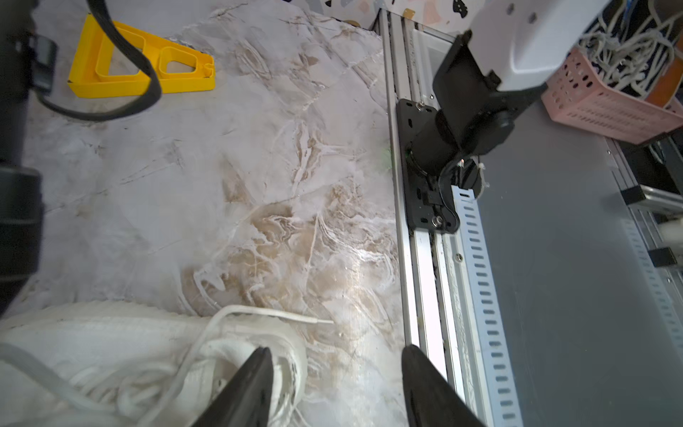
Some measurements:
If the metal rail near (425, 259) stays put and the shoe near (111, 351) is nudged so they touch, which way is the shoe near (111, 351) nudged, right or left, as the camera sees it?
Right.
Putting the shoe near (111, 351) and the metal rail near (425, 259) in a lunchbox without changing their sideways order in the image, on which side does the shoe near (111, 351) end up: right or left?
Left.
